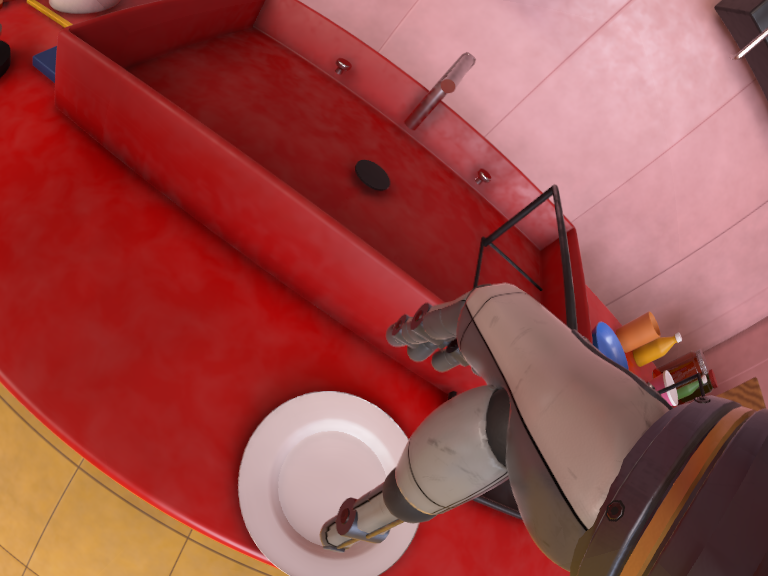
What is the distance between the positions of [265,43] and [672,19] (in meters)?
1.243

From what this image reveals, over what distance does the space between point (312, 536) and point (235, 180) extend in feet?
1.245

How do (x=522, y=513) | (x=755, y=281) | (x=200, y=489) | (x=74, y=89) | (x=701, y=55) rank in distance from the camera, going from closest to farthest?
1. (x=522, y=513)
2. (x=200, y=489)
3. (x=74, y=89)
4. (x=701, y=55)
5. (x=755, y=281)

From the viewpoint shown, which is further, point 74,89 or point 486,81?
point 486,81

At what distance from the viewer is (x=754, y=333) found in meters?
1.305

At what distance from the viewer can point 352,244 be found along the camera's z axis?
38.3 centimetres

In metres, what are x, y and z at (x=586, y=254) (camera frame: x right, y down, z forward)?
(0.878, -0.145, 1.471)

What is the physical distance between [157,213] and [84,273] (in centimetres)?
12.2

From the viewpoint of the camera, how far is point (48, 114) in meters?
0.348

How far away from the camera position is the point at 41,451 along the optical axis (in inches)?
28.51

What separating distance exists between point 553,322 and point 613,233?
1.562 meters

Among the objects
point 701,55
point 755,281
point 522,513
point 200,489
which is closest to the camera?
point 522,513

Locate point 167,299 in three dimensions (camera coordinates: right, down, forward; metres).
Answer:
(-0.236, 0.013, 0.365)

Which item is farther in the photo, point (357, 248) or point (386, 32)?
point (386, 32)

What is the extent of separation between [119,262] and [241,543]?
0.321m

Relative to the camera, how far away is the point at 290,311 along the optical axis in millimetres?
450

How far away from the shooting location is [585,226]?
1.386 meters

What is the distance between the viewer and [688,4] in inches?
26.64

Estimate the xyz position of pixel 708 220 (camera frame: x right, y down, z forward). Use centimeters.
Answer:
(134.7, -28.0, 114.0)

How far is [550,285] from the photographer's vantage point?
0.801 meters

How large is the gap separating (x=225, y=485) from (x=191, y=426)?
0.067 metres

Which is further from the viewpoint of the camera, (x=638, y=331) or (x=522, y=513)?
(x=638, y=331)

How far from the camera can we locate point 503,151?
51.06 inches
